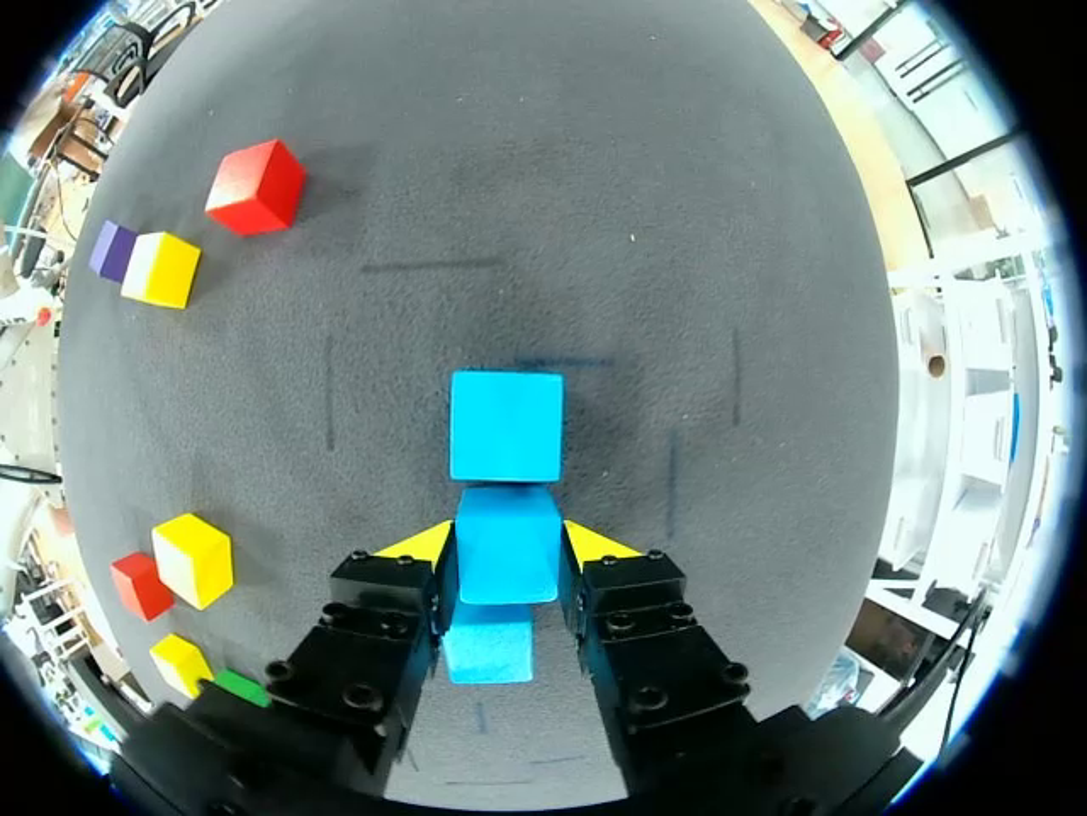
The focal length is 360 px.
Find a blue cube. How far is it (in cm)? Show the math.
Position in the image: (503, 412)
Opposite edges: (450, 426), (561, 426)
Apparent span = 561 - 450 = 111 px
Actual span ≈ 3.0 cm
Depth = focal length × actual span / apparent span = 360 × 3.0 / 111 = 9.7 cm
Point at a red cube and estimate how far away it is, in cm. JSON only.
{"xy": [255, 196], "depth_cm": 8.9}
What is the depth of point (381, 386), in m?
0.122
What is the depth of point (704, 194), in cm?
13.1
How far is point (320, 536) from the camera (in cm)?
12.0
